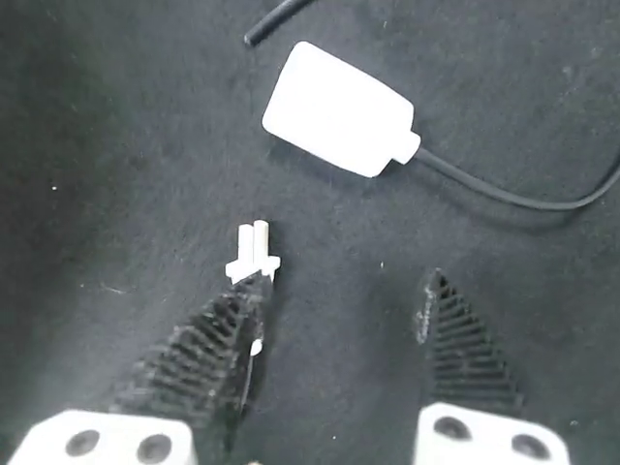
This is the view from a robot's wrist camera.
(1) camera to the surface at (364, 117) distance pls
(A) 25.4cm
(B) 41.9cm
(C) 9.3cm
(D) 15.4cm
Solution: (D)
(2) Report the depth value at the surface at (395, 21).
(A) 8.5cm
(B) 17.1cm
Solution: (B)
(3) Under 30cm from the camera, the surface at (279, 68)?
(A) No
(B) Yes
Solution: (B)
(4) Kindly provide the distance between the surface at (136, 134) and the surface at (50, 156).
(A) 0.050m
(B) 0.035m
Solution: (B)
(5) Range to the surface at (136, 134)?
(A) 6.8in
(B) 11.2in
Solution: (A)
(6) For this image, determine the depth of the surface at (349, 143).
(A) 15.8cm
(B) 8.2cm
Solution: (A)
